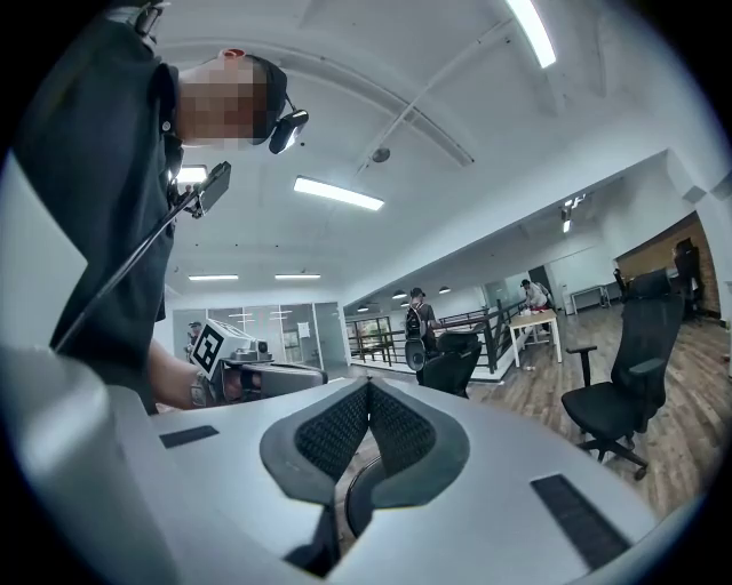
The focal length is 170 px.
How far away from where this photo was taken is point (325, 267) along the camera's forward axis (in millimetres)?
5372

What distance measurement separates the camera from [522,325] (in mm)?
2199

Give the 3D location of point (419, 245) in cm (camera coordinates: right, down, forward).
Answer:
(94.5, -90.1, 321.0)

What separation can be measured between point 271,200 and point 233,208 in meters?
0.740

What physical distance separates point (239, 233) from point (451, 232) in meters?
4.222

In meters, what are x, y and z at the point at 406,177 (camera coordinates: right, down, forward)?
(0.627, -1.975, 2.642)

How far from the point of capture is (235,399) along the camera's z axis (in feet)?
0.552

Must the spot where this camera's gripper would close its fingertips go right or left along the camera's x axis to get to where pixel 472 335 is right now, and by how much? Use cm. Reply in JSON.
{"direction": "right", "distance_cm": 58.3}

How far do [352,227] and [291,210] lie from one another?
4.741ft

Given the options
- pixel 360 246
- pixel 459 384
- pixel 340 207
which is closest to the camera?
pixel 459 384

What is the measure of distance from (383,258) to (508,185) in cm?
287.5

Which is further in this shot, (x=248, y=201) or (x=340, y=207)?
(x=340, y=207)

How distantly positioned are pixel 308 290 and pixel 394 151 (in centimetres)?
417.6

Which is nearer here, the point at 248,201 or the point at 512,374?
the point at 512,374

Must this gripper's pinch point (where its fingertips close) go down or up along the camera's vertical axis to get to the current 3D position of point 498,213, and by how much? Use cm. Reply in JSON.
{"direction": "up", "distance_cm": 115.8}

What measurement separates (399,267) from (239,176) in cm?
334.3

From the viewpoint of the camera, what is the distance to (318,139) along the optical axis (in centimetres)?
178.1

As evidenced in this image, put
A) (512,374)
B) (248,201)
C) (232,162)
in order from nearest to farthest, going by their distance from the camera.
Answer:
(232,162) < (512,374) < (248,201)

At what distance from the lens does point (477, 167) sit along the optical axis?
210.9cm

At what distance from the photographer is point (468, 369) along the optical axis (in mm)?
1029

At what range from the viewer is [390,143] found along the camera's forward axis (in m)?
1.979

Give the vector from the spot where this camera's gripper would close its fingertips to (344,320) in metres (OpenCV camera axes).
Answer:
(-0.786, 0.851, 5.198)

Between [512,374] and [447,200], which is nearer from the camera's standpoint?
[512,374]

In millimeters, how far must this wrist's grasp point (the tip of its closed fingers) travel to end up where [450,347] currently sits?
961

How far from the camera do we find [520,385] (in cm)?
164.4

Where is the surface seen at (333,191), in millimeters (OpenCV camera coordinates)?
(-427, -1164, 1816)

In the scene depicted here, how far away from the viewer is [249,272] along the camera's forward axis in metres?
4.237
